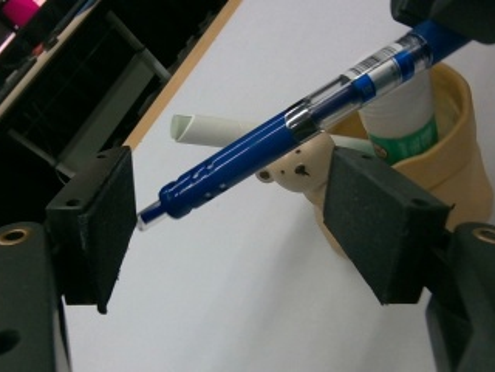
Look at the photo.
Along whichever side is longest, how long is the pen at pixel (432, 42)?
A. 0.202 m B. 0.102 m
B.
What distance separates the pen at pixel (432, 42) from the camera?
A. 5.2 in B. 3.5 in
B.
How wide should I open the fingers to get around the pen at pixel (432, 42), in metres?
0.010 m
